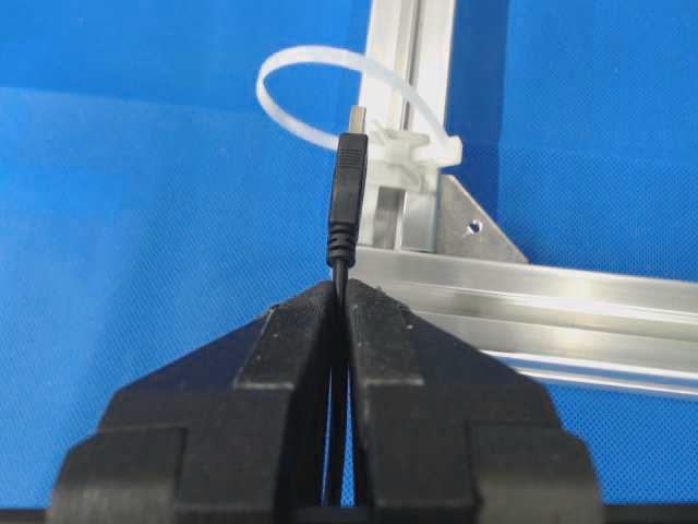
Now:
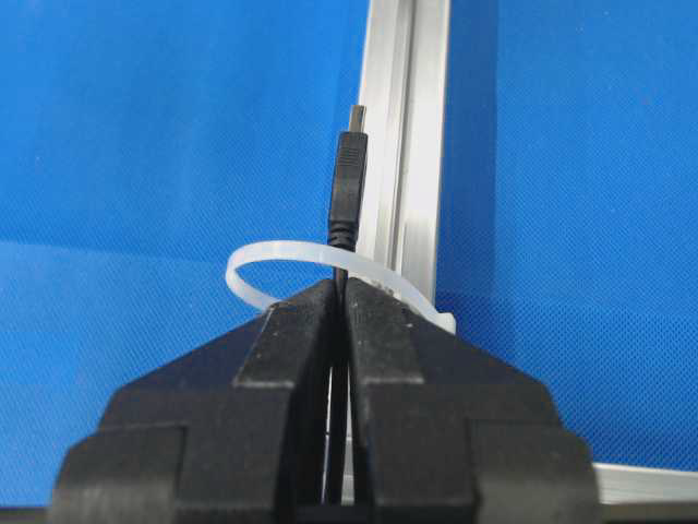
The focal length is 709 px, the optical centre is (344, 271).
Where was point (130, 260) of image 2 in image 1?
[167, 109]
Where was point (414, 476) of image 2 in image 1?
on the gripper
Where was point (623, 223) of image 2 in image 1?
[625, 81]
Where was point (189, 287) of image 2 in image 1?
[220, 134]
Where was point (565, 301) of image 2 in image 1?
[567, 149]
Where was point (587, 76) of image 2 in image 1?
out of view
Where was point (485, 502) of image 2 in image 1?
on the gripper
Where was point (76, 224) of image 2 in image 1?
[117, 77]
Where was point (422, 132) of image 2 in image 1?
out of view
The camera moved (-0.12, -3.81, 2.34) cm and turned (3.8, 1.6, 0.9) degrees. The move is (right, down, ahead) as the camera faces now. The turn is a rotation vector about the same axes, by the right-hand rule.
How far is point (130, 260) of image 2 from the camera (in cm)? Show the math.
In image 1: (167, 109)
Lens distortion: small
Without the rotation = (167, 109) rotated by (-3.8, -1.6, -0.9) degrees = (146, 160)
Shift in y = 160 - 260 = -100 px
Pixels from centre = 160 - 271 = -111 px
Depth = (focal length × move down - pixels from centre × move ahead) / shift = (709 × (-3.81) - (-111) × 2.34) / (-100) = (-2701.29 - (-259.74)) / (-100) = -2441.55 / (-100) = 24.4 cm
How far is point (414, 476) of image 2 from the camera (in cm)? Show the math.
In image 1: it moves with the camera, so can't triangulate
Depth ≈ 7.2 cm
